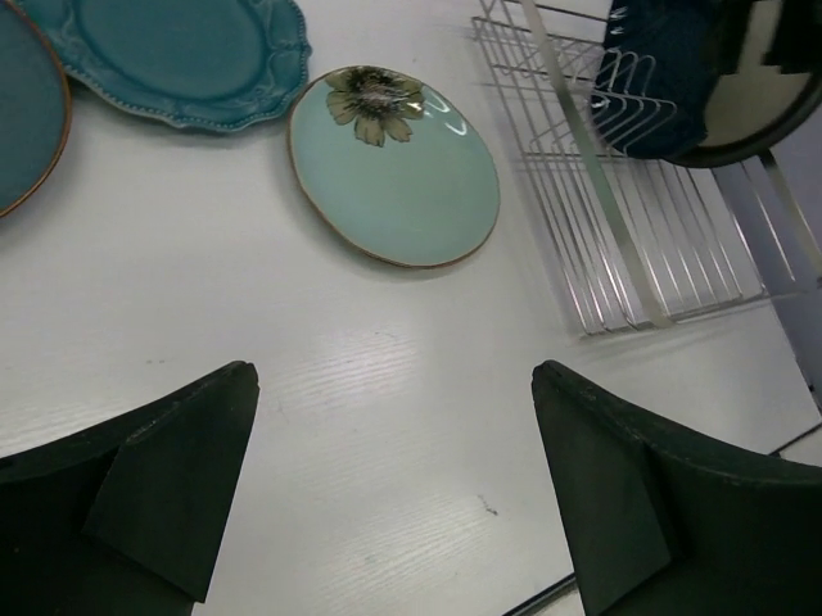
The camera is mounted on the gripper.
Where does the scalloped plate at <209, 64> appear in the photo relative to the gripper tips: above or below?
above
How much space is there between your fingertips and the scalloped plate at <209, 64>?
0.36 meters
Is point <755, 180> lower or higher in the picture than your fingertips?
higher
